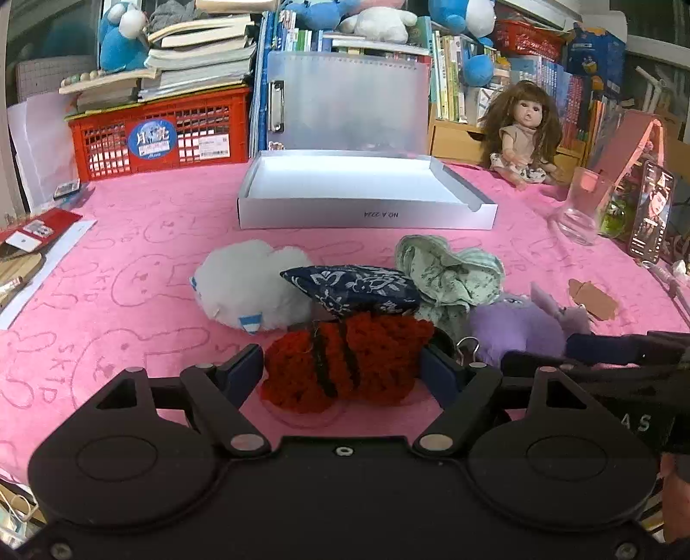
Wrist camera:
How far is pixel (311, 22) from pixel (357, 132)?
[A] 262 mm
[B] 564 mm
[C] 122 mm
[D] 57 mm
Answer: A
When you look at this photo, can you tell me which of the two, pixel (441, 298) or pixel (283, 166), is positioned farther away from the camera that took it?
[A] pixel (441, 298)
[B] pixel (283, 166)
Answer: B
Tell me the distance between the camera and pixel (128, 228).
[A] 176 mm
[B] 595 mm
[C] 324 mm
Answer: C
How far away from the viewer does pixel (357, 132) sit?
[A] 585 mm
[B] 1010 mm
[C] 1746 mm
[D] 338 mm
Answer: A
Estimate the camera's range to pixel (311, 22).
[A] 249 mm
[B] 354 mm
[C] 175 mm
[D] 503 mm
Answer: D
